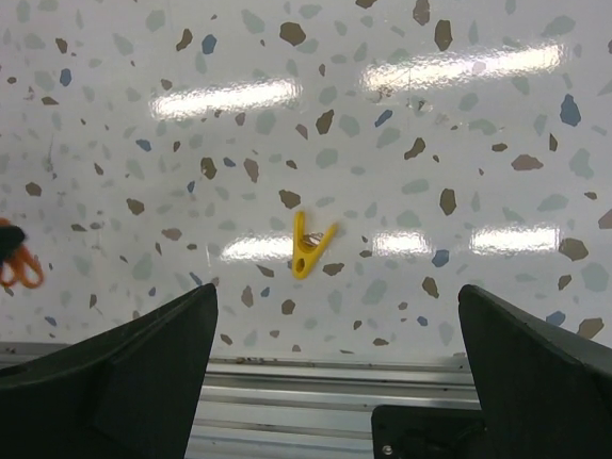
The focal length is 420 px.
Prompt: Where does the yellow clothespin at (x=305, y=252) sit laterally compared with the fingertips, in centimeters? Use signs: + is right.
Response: -2.8

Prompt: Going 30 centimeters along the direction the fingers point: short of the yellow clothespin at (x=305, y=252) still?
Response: no

